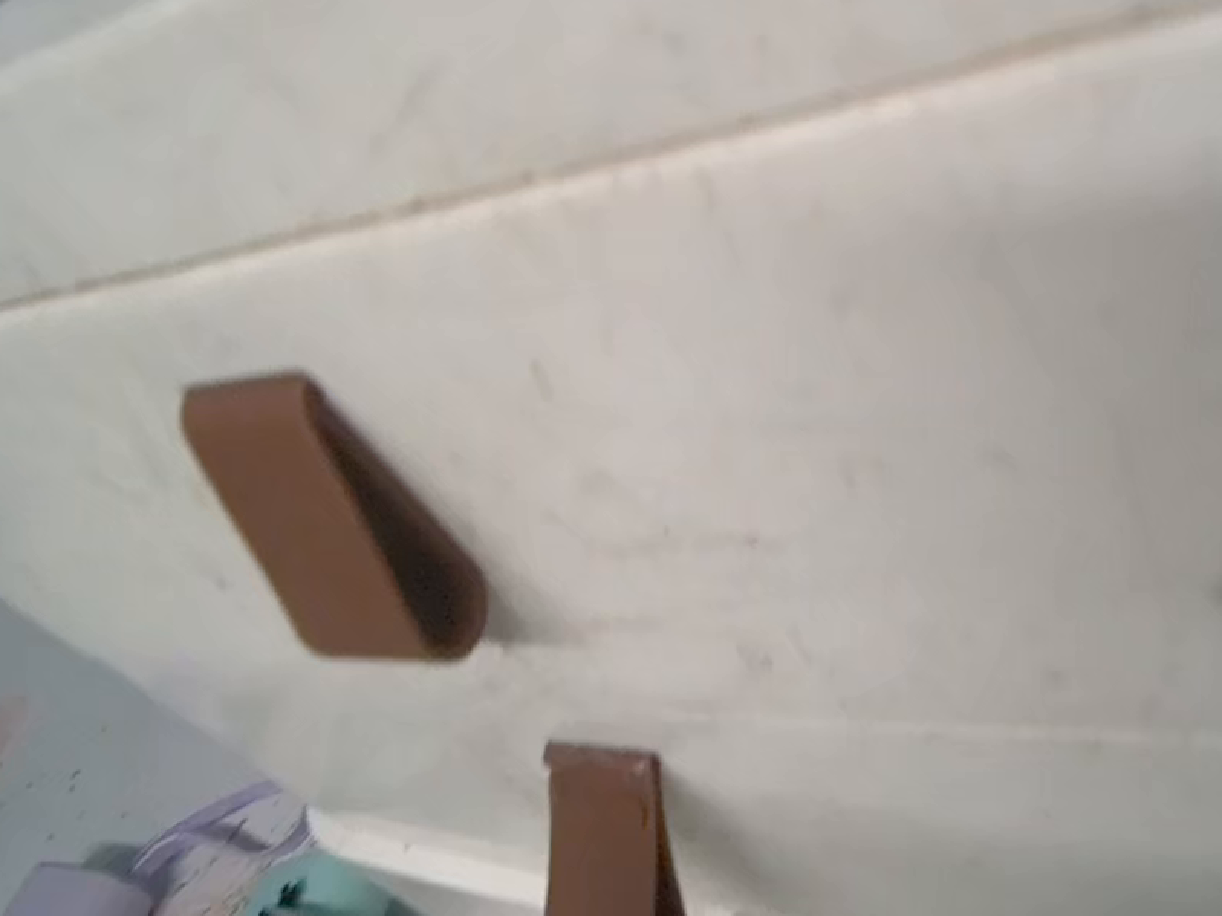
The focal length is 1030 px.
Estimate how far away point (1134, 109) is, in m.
0.06
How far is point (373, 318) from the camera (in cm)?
9.5
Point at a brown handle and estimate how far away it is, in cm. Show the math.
Position in the image: (380, 591)
Edge pixels: (200, 386), (438, 660)
Apparent size = √((438 − 200)² + (660 − 386)²) = 363 px
Physical size ≈ 3.7 cm
Depth = focal length × physical size ÷ apparent size = 1030 × 3.7 ÷ 363 = 10.5 cm
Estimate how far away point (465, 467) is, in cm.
10.7
